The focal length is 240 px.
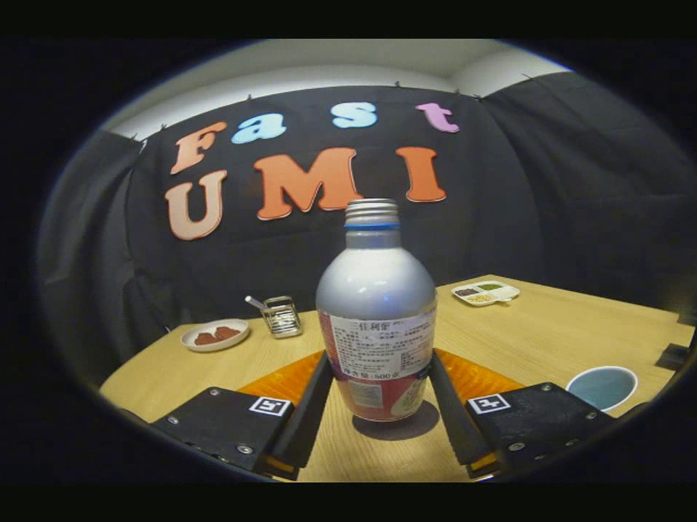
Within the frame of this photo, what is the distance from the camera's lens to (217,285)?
0.688m

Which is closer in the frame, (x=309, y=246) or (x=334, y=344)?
(x=334, y=344)

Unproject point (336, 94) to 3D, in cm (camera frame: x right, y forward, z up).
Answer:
(-6.1, 61.7, 65.4)

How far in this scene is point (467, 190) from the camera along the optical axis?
2.196 ft

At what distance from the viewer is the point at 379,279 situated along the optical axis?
0.102m

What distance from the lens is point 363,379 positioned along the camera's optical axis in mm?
109

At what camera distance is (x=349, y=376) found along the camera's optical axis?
4.45 inches

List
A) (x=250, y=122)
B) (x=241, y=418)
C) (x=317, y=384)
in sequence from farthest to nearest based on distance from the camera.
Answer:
(x=250, y=122) > (x=317, y=384) > (x=241, y=418)

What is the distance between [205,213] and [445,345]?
0.776m

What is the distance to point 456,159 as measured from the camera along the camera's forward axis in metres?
0.654

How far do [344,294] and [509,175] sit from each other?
875 millimetres

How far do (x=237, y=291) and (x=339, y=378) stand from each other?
0.674 m

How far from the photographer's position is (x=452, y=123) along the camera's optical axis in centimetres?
63.9

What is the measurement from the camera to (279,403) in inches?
2.89

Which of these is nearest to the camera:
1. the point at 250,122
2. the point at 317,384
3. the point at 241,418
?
the point at 241,418

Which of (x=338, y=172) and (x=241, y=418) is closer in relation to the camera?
(x=241, y=418)

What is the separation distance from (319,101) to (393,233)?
79.5cm

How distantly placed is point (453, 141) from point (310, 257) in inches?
25.30

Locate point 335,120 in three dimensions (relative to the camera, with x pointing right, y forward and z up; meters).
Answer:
(-0.055, 0.628, 0.510)

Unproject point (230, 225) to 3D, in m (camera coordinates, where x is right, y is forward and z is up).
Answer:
(-0.362, 0.658, 0.125)

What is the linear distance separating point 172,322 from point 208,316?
0.193m

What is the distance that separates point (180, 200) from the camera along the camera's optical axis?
2.076 feet
